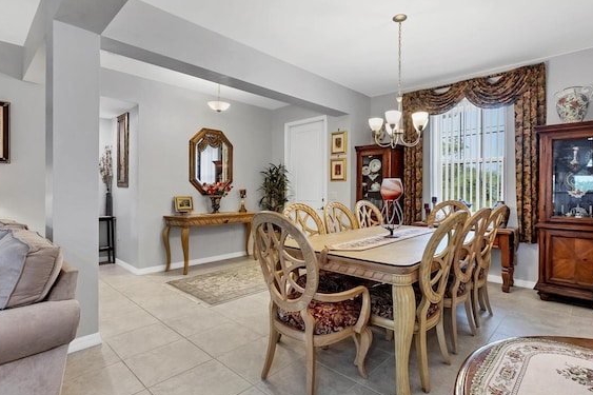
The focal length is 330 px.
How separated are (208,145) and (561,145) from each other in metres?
4.58

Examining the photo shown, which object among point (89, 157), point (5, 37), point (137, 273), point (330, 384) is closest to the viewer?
point (330, 384)

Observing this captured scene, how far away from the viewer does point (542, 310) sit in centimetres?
317

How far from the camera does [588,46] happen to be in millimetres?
3343

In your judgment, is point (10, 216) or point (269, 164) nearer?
point (10, 216)

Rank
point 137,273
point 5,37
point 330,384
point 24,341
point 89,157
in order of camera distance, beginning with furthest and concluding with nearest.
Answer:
point 137,273 → point 5,37 → point 89,157 → point 330,384 → point 24,341

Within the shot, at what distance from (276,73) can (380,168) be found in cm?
201

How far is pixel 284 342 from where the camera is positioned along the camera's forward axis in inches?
103

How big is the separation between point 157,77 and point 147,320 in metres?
3.13

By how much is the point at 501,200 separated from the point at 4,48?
5.83 metres

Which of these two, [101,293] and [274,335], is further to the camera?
[101,293]

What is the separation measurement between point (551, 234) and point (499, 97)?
167 centimetres

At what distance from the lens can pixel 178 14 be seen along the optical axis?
282cm

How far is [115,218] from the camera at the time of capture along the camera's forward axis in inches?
206

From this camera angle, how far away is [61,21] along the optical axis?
7.62 ft

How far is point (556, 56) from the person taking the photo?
3.56m

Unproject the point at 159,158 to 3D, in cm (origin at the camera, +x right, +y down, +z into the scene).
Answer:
(-194, -56, 469)

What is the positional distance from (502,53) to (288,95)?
2.44 m

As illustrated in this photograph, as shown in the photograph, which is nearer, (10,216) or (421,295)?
(421,295)

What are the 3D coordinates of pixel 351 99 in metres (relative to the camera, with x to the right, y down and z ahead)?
(0.83, -1.48, 4.87)

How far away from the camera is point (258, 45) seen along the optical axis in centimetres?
342

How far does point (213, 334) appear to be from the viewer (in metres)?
2.74

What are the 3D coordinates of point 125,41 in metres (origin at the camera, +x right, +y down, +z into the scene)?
(-1.36, -1.25, 2.61)
